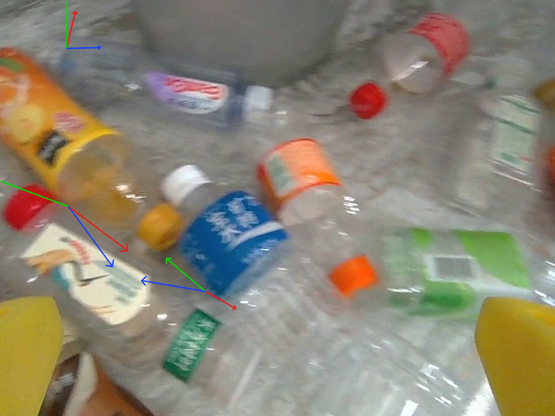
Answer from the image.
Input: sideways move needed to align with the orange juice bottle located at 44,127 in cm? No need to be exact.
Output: 15 cm to the left
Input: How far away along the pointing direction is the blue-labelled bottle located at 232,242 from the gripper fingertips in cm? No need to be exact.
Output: 14 cm
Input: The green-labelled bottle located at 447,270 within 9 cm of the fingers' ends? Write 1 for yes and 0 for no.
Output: 0
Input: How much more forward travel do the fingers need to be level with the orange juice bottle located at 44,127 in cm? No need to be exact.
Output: 20 cm
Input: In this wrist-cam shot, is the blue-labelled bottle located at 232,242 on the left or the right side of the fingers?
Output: left
